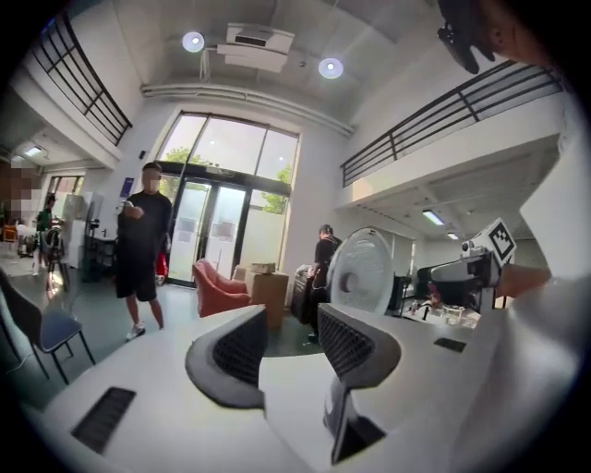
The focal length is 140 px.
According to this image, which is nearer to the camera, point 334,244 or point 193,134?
point 334,244

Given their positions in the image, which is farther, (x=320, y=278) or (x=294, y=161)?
(x=294, y=161)

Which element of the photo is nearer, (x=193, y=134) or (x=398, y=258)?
(x=193, y=134)

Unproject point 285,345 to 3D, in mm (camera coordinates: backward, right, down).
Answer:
(-1423, -61, 1315)

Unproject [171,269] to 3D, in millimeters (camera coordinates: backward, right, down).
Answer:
(-2441, -2595, 710)

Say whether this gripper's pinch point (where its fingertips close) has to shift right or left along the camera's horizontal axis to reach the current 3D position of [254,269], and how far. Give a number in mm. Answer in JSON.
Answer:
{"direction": "left", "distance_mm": 509}

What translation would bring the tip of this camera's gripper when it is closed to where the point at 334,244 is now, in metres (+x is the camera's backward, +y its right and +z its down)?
(-1.602, 0.544, 0.044)

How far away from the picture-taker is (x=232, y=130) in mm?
2995

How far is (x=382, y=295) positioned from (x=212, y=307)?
152.5 centimetres

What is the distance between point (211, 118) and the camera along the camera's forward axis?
9.244 feet

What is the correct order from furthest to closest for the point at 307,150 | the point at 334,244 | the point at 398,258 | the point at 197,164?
the point at 398,258
the point at 307,150
the point at 197,164
the point at 334,244

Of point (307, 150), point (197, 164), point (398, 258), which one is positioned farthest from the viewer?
point (398, 258)

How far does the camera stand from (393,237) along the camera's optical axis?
430.4 centimetres

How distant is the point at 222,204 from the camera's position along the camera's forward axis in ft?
9.394

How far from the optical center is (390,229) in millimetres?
4120

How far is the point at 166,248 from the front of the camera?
2104 millimetres

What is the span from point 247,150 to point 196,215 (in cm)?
200.7

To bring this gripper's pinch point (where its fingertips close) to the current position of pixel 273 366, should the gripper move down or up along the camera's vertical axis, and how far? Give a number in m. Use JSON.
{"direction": "down", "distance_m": 0.402}

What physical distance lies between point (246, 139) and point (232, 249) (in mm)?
2832

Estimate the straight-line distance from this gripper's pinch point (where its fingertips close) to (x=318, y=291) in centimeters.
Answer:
180.9

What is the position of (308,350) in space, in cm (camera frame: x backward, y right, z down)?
(-138.0, 21.3, 135.6)

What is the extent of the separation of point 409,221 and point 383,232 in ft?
3.273

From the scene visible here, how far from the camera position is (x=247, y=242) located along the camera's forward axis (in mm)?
2982

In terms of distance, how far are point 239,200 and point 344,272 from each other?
311.9 cm

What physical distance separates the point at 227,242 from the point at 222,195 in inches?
41.98

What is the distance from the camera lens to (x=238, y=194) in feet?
9.810

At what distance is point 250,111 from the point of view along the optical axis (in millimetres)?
2852
